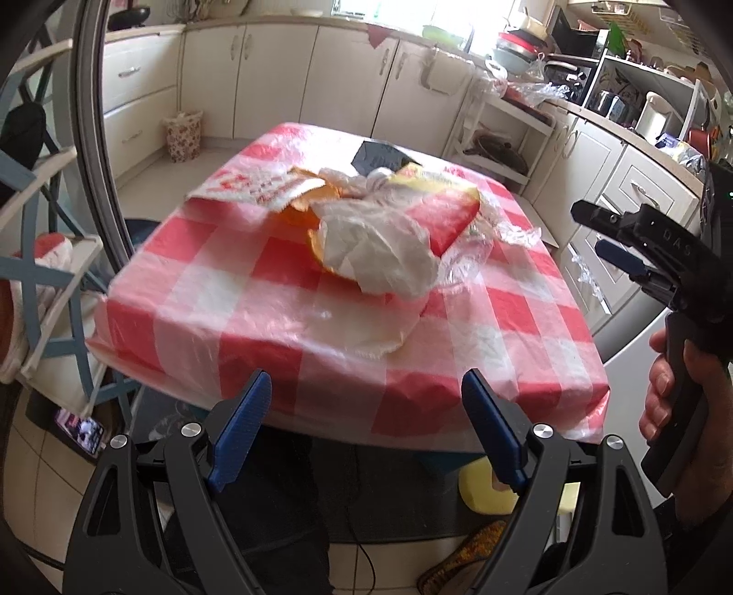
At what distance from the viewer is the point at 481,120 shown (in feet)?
3.42

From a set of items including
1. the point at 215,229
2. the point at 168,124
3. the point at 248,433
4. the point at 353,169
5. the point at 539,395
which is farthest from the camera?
the point at 168,124

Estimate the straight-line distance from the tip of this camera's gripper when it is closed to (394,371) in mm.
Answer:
54

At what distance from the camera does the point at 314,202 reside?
0.22 metres

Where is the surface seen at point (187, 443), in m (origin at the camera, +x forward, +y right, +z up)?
(0.061, -0.051, -0.042)

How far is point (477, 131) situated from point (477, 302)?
3.904 ft

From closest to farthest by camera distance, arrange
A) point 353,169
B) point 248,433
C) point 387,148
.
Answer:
1. point 248,433
2. point 387,148
3. point 353,169

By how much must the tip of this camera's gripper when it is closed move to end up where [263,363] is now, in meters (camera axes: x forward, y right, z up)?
(0.034, -0.063, -0.006)

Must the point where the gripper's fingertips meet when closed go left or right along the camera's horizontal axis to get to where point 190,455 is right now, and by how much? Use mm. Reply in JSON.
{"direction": "left", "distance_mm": 48}

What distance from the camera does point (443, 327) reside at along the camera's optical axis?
0.717 feet

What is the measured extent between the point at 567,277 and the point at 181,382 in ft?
3.39

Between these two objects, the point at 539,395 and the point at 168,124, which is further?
the point at 168,124

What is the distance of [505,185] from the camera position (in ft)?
3.73

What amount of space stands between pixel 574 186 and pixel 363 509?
1.18 meters

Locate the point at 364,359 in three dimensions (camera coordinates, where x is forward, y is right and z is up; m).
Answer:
(0.180, 0.000, -0.040)

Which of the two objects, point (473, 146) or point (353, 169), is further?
point (473, 146)

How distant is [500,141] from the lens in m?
1.07

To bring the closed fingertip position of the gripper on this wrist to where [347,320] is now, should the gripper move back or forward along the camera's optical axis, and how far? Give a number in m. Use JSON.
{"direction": "forward", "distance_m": 0.068}

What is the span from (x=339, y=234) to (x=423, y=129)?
49.63 inches

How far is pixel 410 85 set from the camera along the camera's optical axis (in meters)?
1.00

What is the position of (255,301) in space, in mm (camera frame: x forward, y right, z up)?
(189, -78, -2)

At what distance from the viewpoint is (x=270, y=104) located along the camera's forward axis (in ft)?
3.57

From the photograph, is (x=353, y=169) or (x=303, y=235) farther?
(x=353, y=169)

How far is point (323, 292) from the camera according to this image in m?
0.21

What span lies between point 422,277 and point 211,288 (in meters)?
0.15

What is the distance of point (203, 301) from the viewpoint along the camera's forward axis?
0.18 meters

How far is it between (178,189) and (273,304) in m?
1.17
